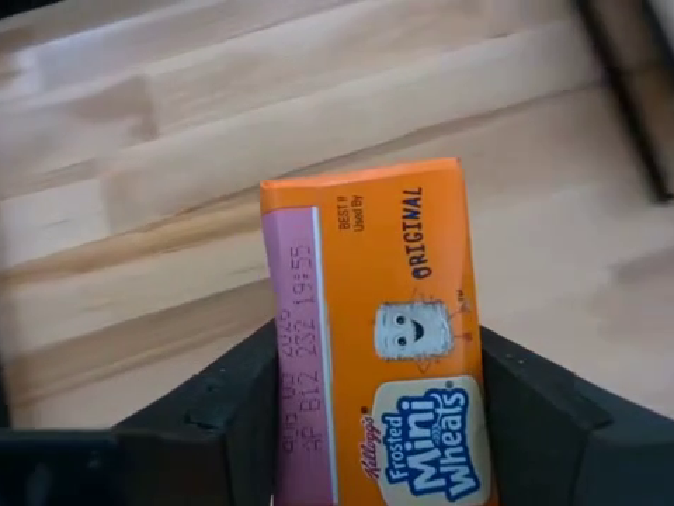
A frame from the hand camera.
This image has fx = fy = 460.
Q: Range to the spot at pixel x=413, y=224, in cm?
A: 8.6 cm
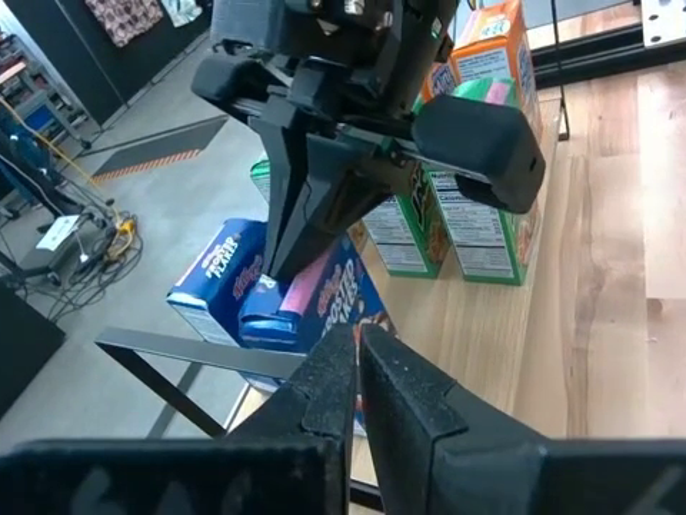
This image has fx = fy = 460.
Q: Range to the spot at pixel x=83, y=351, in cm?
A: 218.2 cm
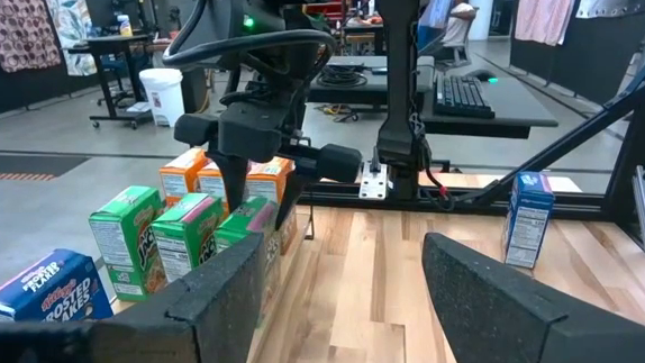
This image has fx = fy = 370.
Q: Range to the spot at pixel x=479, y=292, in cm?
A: 7.7 cm
